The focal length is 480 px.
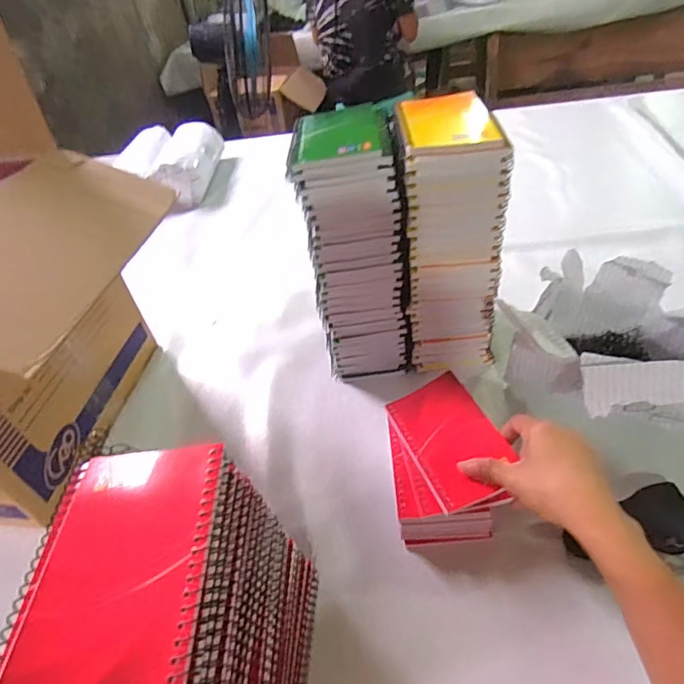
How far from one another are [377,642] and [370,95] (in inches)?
76.73

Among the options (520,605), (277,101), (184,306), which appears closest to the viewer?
(520,605)

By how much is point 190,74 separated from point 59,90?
817mm

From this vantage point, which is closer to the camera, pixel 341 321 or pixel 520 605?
pixel 520 605

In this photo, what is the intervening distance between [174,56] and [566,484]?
249.9 centimetres

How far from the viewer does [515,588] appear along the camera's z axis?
0.407 m

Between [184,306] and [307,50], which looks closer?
[184,306]

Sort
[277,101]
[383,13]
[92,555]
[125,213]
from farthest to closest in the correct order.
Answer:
[277,101]
[383,13]
[125,213]
[92,555]

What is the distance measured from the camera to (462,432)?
0.448 metres

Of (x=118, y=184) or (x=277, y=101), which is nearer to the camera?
(x=118, y=184)

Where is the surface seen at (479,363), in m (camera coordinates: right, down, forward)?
(0.169, 0.026, 0.583)

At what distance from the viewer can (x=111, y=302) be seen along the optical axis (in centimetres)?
58.5

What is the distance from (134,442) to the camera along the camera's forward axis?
22.01 inches

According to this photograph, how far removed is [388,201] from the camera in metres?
0.449

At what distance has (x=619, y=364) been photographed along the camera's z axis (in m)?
0.423

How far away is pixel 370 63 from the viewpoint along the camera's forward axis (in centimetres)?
182.7

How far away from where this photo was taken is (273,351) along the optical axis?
0.658 metres

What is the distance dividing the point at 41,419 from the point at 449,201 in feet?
1.499

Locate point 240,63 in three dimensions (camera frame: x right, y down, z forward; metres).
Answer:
(-0.316, -0.869, 1.485)

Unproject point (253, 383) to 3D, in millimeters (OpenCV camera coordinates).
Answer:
(-115, 55, 620)

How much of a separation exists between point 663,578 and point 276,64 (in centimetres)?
228.4

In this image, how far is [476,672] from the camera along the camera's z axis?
371 millimetres

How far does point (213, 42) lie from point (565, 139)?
3.821 feet
